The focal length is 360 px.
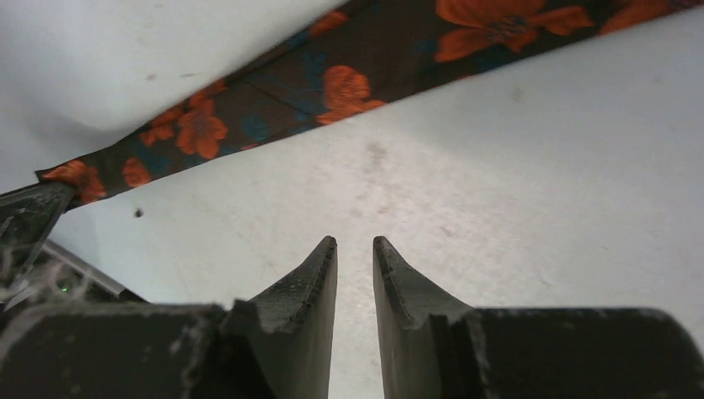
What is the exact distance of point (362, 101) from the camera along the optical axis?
0.173 metres

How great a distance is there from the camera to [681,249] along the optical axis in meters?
0.153

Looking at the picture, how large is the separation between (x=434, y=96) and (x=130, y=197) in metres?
0.259

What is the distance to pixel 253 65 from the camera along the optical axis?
18.9 cm

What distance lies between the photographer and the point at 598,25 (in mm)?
124

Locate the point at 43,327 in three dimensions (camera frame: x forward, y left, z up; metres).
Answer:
(0.034, 0.030, -0.012)

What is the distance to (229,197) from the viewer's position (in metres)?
0.246

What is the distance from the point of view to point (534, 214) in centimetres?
17.0

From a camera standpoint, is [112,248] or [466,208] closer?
[466,208]

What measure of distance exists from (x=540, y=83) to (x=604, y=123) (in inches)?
1.17

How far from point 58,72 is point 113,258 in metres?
0.181

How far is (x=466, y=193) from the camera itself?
0.178 meters

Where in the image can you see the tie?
(332, 83)

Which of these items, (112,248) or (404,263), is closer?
(404,263)

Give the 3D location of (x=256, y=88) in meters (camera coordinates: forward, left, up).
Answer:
(0.189, 0.052, 0.059)

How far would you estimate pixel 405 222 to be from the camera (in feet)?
0.656

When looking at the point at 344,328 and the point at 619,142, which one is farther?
the point at 344,328

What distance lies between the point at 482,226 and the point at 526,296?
4.8 cm
